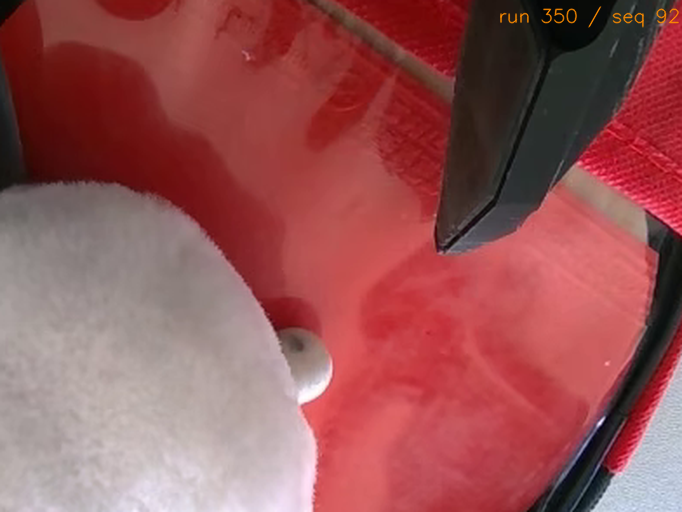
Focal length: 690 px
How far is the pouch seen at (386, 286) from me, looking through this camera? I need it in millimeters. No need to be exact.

148 mm

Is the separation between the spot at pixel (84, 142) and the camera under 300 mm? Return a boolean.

true

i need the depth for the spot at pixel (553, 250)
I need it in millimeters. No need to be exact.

148 mm

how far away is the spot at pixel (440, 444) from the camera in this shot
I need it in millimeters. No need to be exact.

163 mm

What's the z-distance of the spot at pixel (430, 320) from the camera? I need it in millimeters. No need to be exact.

150 mm

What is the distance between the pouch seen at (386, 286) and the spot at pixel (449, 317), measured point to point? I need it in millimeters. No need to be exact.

15 mm

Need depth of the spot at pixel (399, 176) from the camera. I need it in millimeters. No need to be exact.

143 mm

